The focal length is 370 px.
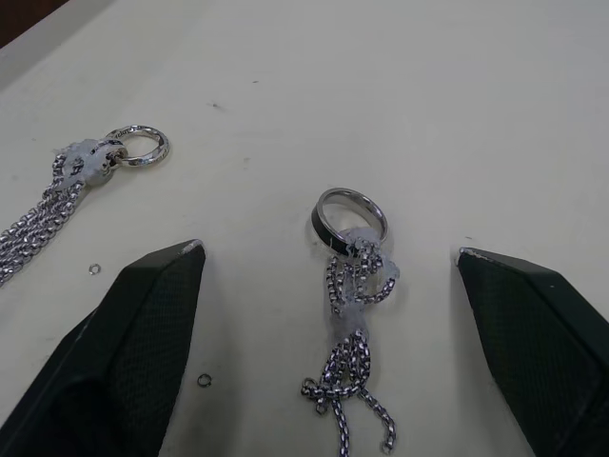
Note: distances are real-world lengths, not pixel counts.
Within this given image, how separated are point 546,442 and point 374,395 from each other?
0.111 feet

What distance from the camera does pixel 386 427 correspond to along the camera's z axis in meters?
0.082

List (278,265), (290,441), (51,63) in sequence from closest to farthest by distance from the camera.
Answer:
(290,441) → (278,265) → (51,63)

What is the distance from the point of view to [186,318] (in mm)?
88

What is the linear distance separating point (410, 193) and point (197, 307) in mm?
73

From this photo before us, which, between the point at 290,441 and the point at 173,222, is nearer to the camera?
the point at 290,441

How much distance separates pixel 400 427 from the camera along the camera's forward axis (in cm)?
8.2

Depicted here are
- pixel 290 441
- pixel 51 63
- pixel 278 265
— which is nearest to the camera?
pixel 290 441

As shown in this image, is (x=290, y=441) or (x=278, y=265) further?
(x=278, y=265)

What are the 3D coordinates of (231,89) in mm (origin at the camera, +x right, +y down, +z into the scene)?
(-29, -55, 147)

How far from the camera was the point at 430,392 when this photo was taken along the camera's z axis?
0.087m

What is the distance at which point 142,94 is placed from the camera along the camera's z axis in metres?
0.144

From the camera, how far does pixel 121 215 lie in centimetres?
11.1

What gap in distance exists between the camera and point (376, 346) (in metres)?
0.092

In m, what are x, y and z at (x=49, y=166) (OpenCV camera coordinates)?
(-0.084, -0.020, 0.121)

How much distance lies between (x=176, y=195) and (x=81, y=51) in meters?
0.099

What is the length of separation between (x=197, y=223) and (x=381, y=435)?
2.90 inches

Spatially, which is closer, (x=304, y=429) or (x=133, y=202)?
(x=304, y=429)

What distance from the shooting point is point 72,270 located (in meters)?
0.100

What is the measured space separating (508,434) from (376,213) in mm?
63

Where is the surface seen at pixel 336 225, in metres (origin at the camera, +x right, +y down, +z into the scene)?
(0.009, -0.001, 0.111)

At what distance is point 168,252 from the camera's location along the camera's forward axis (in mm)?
89

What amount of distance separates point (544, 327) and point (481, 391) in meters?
0.029
